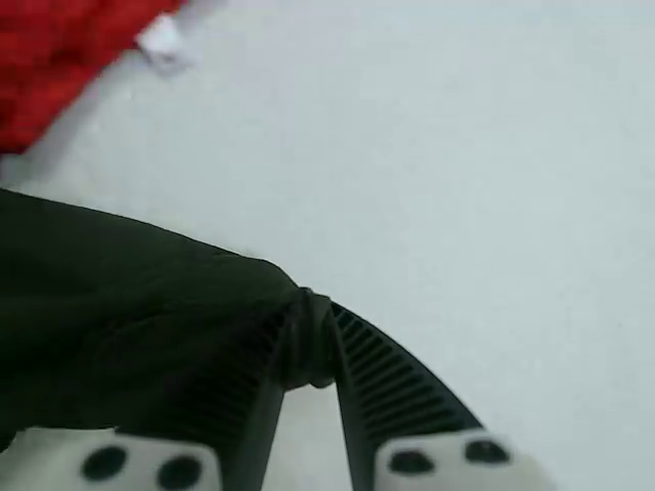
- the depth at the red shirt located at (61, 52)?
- 16.0 centimeters
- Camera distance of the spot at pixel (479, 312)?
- 19.4 centimeters
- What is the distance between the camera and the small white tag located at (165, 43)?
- 17.3 centimeters
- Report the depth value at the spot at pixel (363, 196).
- 18.6 centimeters
